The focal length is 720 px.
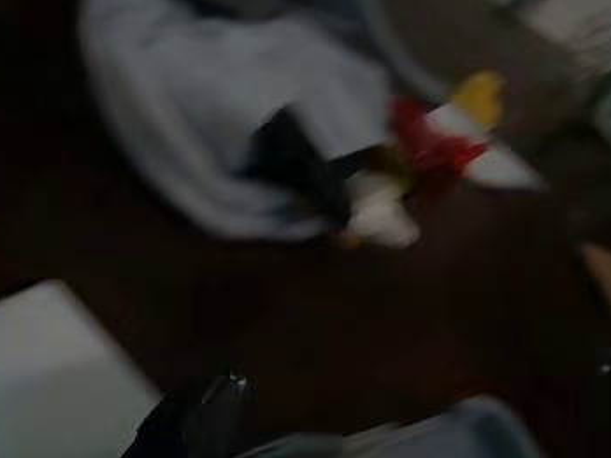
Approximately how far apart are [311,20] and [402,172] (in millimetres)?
94

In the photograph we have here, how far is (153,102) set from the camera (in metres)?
0.206

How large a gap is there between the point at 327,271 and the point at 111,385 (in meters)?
0.096

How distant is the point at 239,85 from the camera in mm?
218

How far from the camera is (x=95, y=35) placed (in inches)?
8.37

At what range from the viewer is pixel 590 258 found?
34.9 cm

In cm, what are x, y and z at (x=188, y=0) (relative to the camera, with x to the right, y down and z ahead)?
(-4.0, -7.8, 25.6)

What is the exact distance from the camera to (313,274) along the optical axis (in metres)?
0.227

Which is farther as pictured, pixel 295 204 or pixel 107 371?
pixel 295 204

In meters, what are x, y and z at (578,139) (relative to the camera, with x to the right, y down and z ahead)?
(0.191, -0.062, 0.492)

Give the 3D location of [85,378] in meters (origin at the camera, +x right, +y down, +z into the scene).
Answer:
(-0.046, 0.031, 0.149)

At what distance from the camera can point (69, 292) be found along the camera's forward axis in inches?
6.46

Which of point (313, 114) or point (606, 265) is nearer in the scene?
point (313, 114)

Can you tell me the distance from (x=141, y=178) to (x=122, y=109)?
0.020 meters

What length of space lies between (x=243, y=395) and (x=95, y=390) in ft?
0.151

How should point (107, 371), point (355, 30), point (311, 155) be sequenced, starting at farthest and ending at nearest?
point (355, 30) → point (311, 155) → point (107, 371)

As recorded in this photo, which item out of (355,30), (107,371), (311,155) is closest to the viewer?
(107,371)

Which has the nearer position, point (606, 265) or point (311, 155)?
point (311, 155)

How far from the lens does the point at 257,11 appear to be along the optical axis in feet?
0.926

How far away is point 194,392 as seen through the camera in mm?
95

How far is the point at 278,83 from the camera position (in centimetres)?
22.9

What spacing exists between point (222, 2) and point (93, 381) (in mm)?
164

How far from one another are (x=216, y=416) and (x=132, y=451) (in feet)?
0.051
